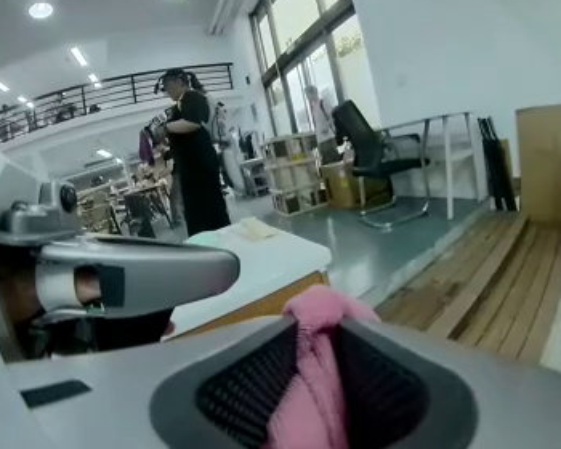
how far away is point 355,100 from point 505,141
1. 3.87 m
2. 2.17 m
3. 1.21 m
2.
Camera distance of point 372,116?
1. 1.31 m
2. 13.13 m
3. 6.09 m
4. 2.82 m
4.
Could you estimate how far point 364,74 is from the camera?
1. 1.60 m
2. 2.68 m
2.
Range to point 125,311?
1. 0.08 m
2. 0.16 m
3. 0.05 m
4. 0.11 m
4.
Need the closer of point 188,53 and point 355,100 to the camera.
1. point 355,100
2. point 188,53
1.
